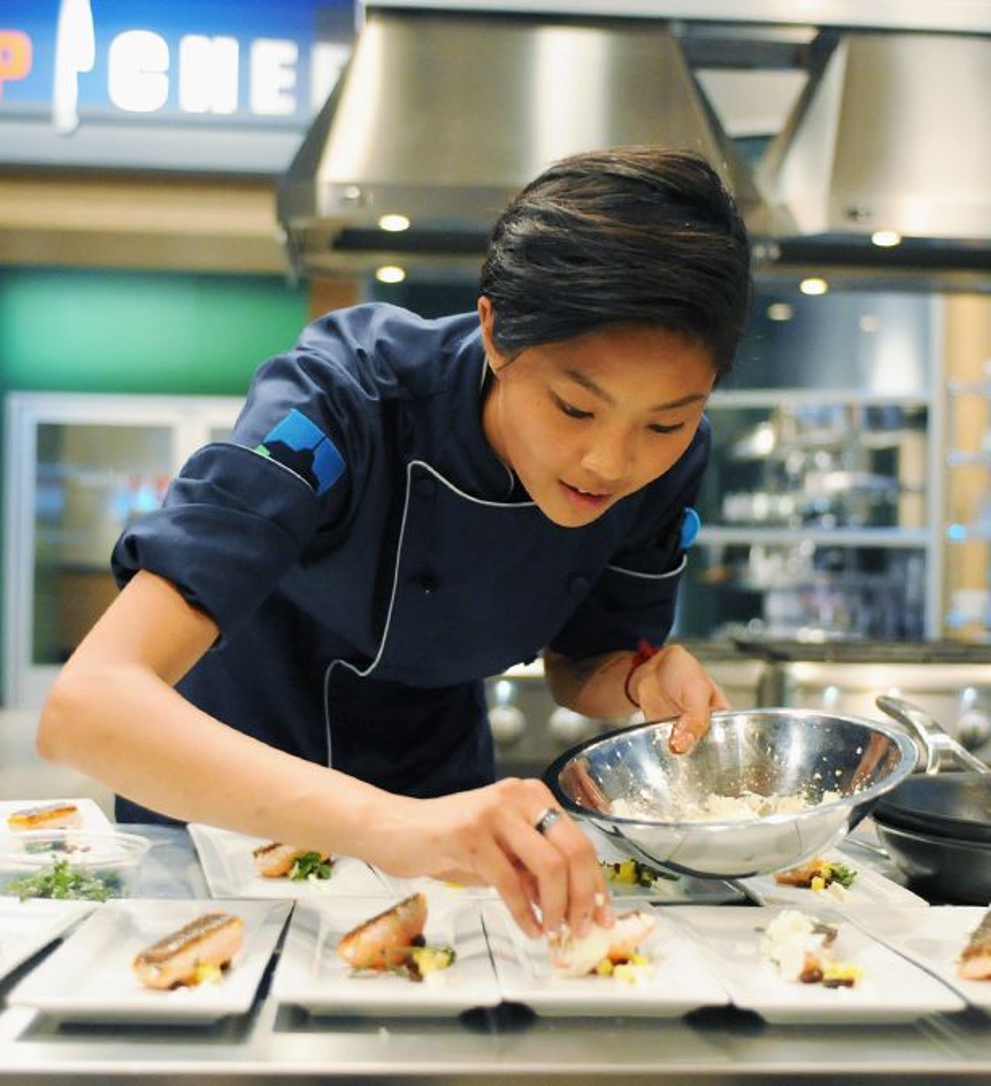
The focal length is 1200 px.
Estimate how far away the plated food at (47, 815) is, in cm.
157.5
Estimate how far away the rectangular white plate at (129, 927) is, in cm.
99.0
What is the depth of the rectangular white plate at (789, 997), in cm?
100.3
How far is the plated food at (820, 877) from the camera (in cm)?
138.0
